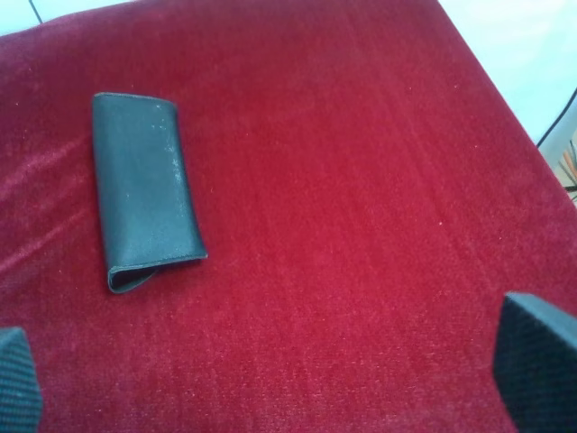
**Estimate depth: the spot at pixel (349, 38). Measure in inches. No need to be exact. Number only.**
22

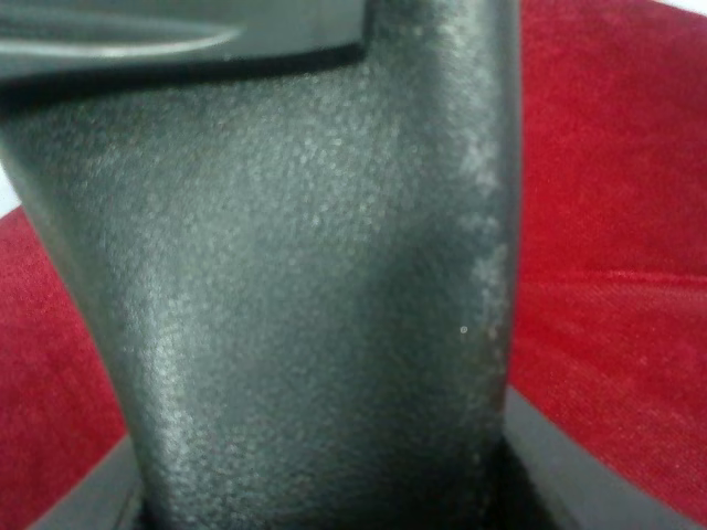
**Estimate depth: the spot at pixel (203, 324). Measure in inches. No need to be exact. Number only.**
3

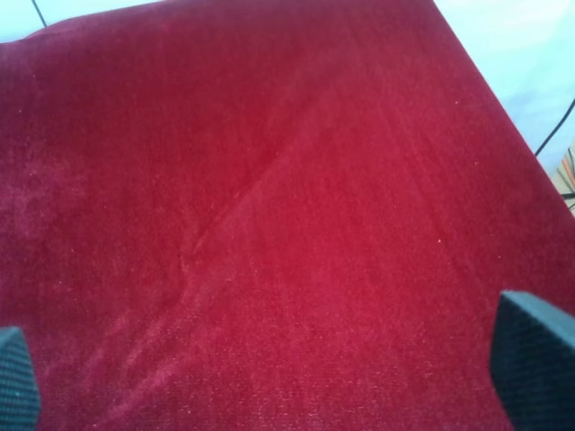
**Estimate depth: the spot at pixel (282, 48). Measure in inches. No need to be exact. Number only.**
22

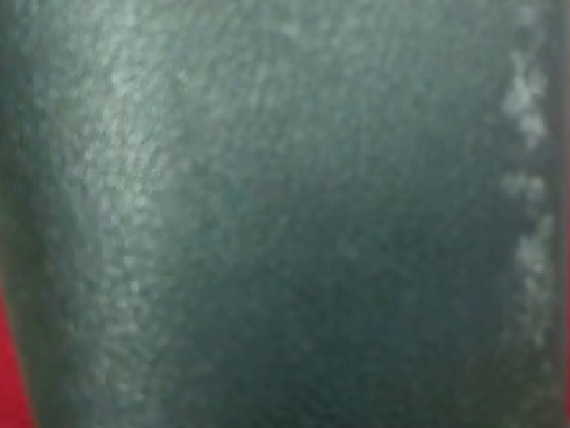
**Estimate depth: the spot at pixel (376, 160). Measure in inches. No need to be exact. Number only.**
3

